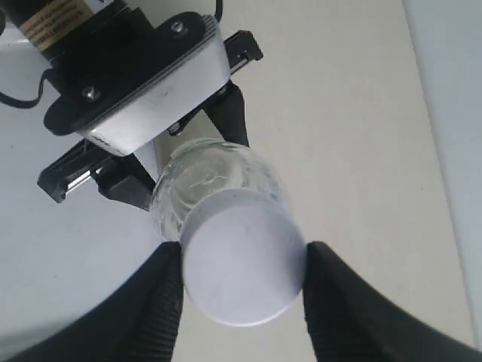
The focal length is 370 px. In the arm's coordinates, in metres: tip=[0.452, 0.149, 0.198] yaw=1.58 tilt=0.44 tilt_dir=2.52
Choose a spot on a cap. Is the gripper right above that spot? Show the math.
Cap: at (241, 257)
Going straight down, the gripper lands at: (170, 203)
Gap right in the image ≈ -0.005 m (measured in the arm's xy plane; from this camera angle, the point appears right of the landing spot)
Gap up in the image ≈ 0.008 m (measured in the arm's xy plane; from this camera angle, the point appears below the landing spot)
Image right, in the arm's axes = (cos(yaw), sin(yaw)) = (cos(1.58), sin(1.58)) = (-0.009, 1.000)
Image up, in the arm's axes = (-sin(yaw), cos(yaw)) = (-1.000, -0.009)
Move = gap right × image right + gap up × image up = -0.005 × (-0.009, 1.000) + 0.008 × (-1.000, -0.009) = (-0.008, -0.005) m
New position = tip + move = (0.452, 0.149) + (-0.008, -0.005) = (0.444, 0.144) m
Distance to move = √((-0.008)² + (-0.005)²) = 0.009 m
Lined up (within 0.02 m)? 0.009 < 0.02, so yes
